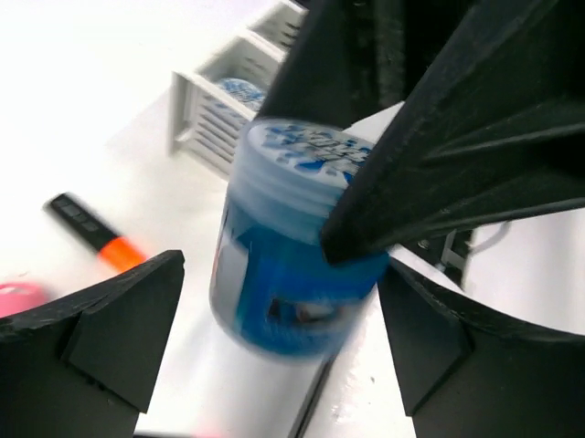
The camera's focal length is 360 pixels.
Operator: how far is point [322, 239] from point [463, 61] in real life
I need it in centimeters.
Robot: 5.2
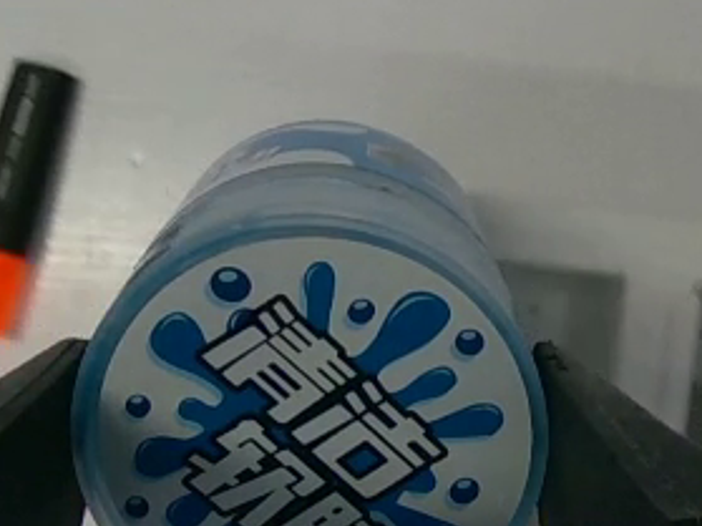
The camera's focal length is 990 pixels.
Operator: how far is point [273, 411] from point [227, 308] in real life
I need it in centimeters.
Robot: 1.5
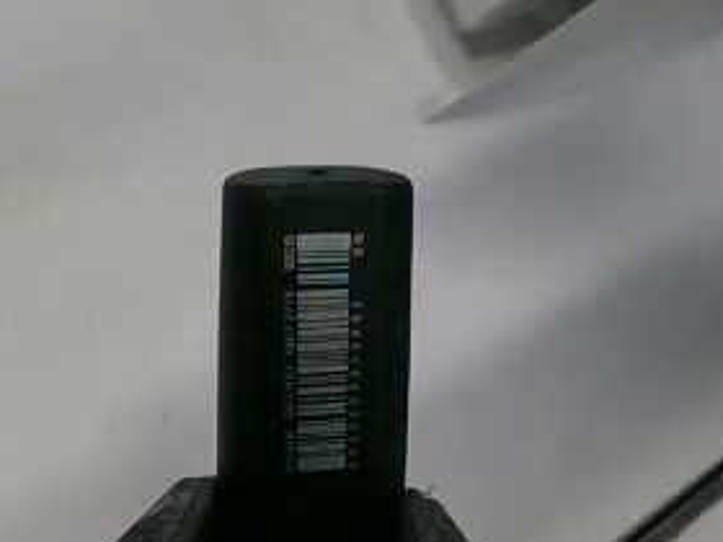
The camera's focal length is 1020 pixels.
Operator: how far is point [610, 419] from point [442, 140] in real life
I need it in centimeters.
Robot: 11.4
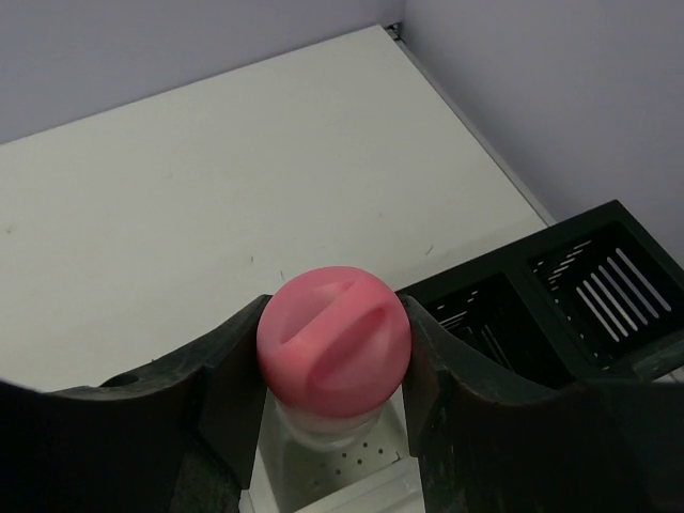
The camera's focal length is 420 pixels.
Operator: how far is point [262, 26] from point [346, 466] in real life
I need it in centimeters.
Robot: 53.1
